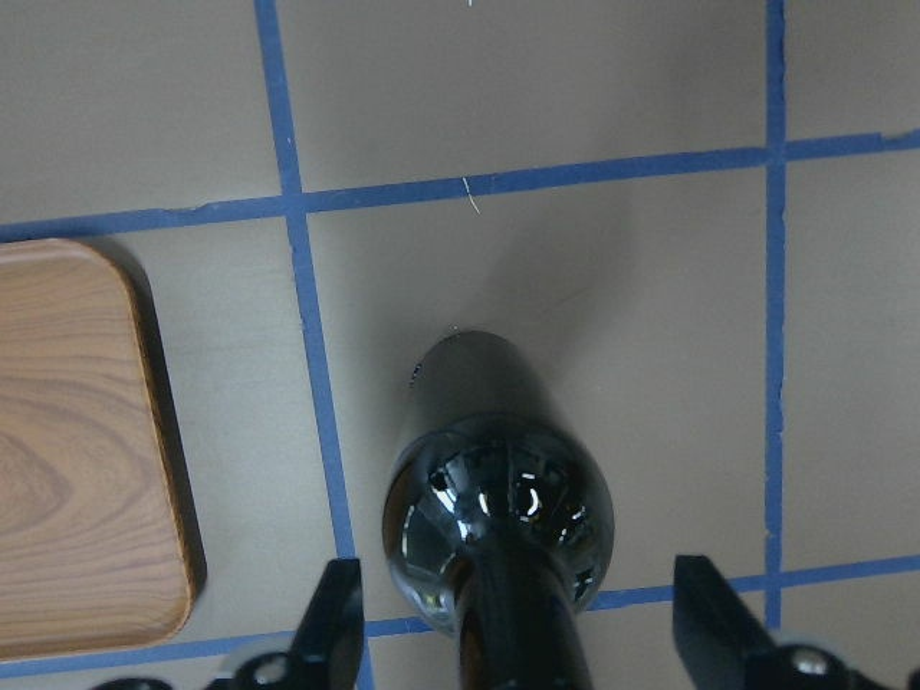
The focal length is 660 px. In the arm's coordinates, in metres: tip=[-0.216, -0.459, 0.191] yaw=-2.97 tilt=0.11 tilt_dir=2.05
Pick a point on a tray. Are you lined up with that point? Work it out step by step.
Tray: pixel (72, 460)
Where the gripper would land: (515, 585)
Offset right in the picture ≈ -0.212 m
Offset up in the picture ≈ -0.038 m (measured parallel to the ground, though from here the point appears above the landing spot)
Picture right, in the arm's axes = (cos(yaw), sin(yaw)) = (cos(-2.97), sin(-2.97)) = (-0.985, -0.171)
Picture up, in the arm's axes = (-sin(yaw), cos(yaw)) = (0.171, -0.985)
Move = offset right * picture right + offset up * picture up = -0.212 * (-0.985, -0.171) + (-0.038) * (0.171, -0.985) = (0.202, 0.074) m
Goal = tip + move = (-0.216, -0.459) + (0.202, 0.074) = (-0.014, -0.385) m
Distance to move = sqrt(0.202^2 + 0.074^2) = 0.215 m
Lined up (within 0.02 m)? 0.215 >= 0.02, so no
